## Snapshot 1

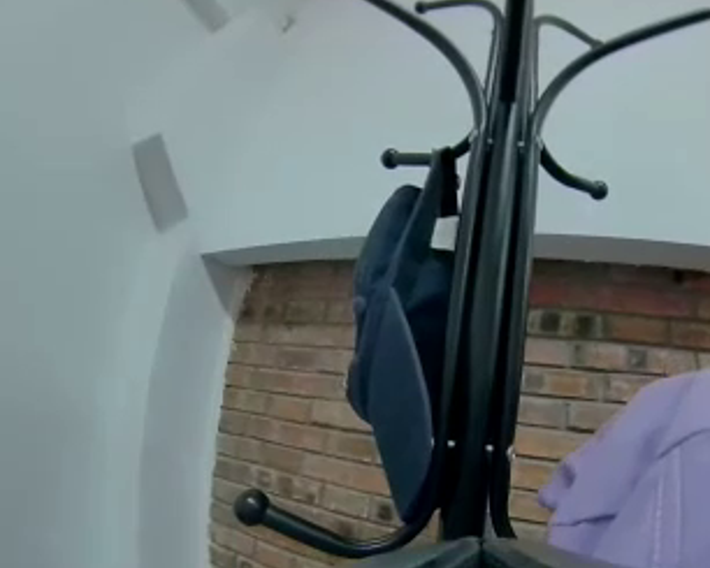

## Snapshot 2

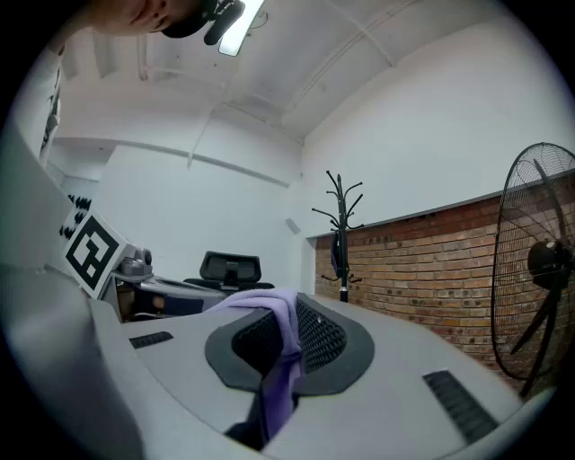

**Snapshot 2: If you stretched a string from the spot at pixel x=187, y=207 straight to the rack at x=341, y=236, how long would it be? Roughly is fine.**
Approx. 139 cm.

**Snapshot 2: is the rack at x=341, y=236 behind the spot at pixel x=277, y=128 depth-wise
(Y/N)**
N.

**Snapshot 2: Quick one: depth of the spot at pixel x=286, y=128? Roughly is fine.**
Approx. 185 cm.

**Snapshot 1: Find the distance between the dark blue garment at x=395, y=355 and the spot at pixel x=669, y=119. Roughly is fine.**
Approx. 70 cm.

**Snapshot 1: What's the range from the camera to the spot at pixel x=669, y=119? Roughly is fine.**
Approx. 48 cm.

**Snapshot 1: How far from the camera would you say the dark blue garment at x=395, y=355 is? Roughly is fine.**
Approx. 20 cm.

